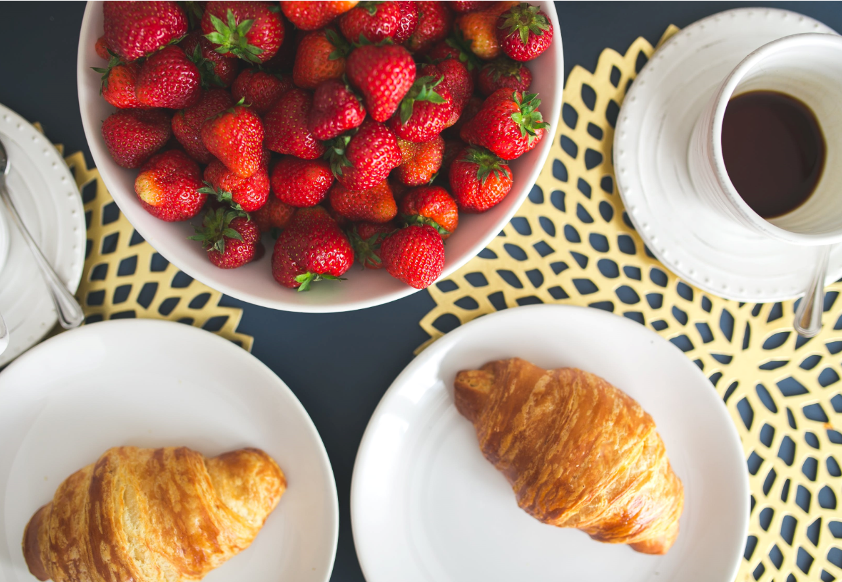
Between the golden brown croissant located at (574, 450) and the red strawberry located at (506, 123), what's closest to the camera? Answer: The red strawberry.
Between the strawberry green calyx located at (233, 38) and the metal spoon located at (814, 299), what's closest to the camera? Answer: The strawberry green calyx.
How far should the jaws open to grab the red strawberry located at (506, 123)? Answer: ~0.030 meters.
Please work out how wide the golden brown croissant located at (574, 450) is. Answer: ~0.080 meters.
